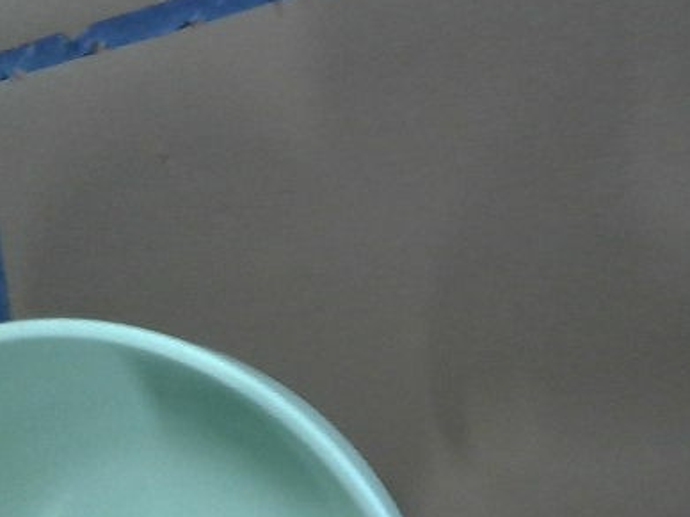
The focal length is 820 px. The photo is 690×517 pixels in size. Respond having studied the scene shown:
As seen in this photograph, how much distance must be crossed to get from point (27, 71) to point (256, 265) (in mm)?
108

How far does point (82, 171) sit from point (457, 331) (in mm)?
135

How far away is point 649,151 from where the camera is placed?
0.20 m

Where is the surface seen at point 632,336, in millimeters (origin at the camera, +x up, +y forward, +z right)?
(-19, 201, 71)

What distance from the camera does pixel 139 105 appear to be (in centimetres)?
25.9

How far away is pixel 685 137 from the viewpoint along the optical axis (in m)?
0.19

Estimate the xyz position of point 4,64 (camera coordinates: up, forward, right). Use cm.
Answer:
(6.6, 28.2, -11.6)

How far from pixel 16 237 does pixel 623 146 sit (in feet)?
0.66

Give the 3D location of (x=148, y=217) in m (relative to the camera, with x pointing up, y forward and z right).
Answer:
(0.013, 0.261, -0.062)

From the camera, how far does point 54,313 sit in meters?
0.28

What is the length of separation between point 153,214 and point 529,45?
0.414 ft

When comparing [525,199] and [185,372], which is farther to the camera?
[525,199]

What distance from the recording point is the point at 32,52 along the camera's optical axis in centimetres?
27.6

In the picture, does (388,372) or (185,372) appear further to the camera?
(388,372)

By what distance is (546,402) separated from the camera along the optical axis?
212mm

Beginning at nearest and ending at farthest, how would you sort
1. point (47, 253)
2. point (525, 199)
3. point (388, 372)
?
1. point (525, 199)
2. point (388, 372)
3. point (47, 253)

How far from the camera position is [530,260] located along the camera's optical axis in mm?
210

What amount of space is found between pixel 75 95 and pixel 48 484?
13.0 cm

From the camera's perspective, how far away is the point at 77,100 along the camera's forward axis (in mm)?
269

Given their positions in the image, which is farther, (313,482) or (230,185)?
(230,185)

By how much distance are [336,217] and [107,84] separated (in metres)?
0.09

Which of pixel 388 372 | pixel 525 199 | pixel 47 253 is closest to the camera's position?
pixel 525 199

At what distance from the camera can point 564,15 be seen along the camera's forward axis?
201 mm
